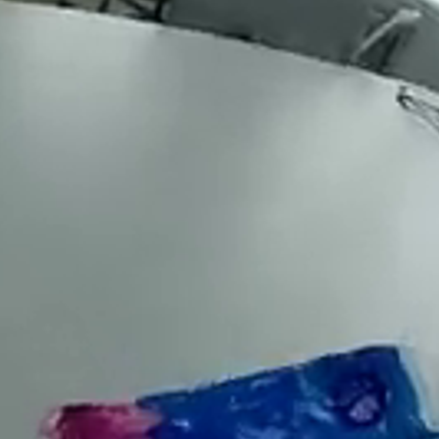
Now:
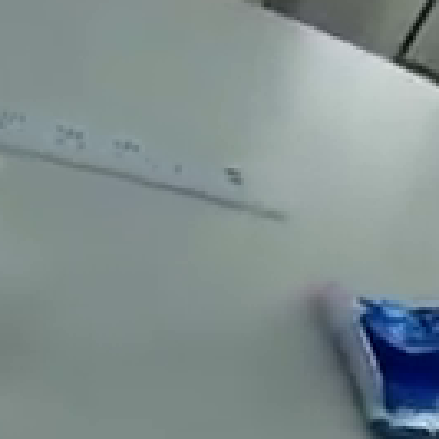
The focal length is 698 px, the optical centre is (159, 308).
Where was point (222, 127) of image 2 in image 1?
out of view
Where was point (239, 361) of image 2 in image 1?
out of view
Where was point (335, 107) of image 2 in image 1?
out of view
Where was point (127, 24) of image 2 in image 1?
out of view
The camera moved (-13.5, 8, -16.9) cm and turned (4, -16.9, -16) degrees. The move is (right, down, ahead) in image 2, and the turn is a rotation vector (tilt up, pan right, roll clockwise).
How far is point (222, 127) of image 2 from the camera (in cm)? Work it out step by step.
In image 1: out of view, so can't triangulate
Depth by eye ~ 57.1 cm
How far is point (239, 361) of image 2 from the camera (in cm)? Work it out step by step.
In image 1: out of view, so can't triangulate
Depth by eye ~ 35.5 cm
